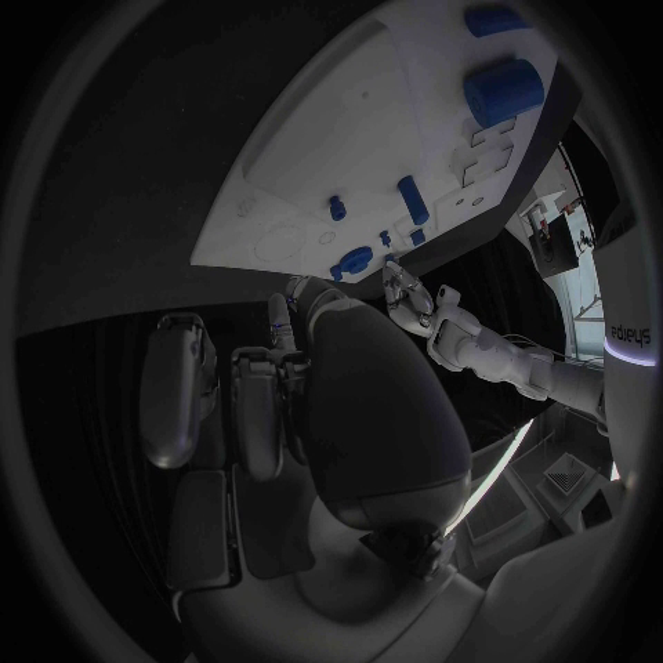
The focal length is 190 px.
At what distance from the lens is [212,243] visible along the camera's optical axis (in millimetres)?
153

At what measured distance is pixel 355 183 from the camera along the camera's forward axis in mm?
136

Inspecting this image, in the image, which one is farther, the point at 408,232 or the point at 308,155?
the point at 408,232

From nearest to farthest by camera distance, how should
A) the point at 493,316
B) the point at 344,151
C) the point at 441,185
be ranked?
the point at 344,151 < the point at 441,185 < the point at 493,316

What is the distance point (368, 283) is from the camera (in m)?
0.55

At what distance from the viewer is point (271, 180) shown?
10.6cm

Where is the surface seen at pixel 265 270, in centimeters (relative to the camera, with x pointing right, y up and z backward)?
(-8.7, 6.8, -24.6)

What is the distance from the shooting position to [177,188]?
92mm

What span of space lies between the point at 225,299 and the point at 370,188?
257mm

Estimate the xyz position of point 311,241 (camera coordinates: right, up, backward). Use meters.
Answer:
(-0.021, 0.092, -0.225)

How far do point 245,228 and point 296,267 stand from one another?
0.401ft

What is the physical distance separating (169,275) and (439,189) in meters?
0.35

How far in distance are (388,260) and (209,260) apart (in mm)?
325

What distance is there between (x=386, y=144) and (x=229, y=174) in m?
0.12

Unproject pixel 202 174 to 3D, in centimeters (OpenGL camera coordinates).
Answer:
(-8.9, 8.9, -9.5)

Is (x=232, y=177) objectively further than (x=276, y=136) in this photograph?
Yes

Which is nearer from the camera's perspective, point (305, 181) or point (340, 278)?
point (305, 181)

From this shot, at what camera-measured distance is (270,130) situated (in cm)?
8.2

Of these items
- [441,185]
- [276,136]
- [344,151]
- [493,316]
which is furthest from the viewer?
[493,316]

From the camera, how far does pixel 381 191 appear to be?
154 millimetres

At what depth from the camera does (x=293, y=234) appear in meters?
0.20

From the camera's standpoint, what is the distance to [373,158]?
0.12 meters

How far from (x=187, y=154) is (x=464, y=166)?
0.794 feet
